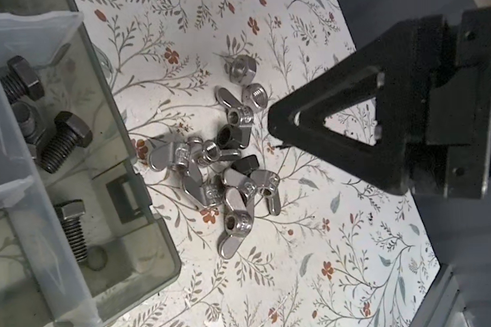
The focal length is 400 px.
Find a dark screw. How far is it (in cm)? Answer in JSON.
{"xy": [72, 130], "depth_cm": 24.4}
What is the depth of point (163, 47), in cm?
33.4
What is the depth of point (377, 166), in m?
0.183
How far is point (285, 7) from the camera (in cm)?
46.4
